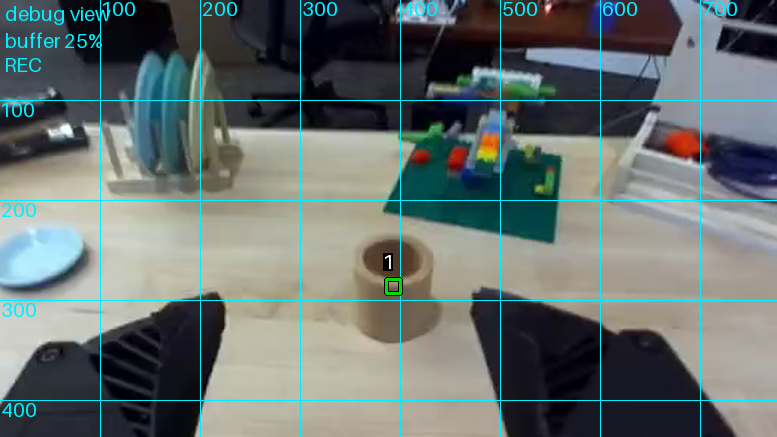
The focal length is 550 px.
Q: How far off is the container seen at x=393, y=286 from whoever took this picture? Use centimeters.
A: Roughly 37.1 cm.
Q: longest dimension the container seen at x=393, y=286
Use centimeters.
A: I'd guess 7.9 cm.
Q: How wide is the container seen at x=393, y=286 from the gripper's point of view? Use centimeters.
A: Looks like 5.3 cm.
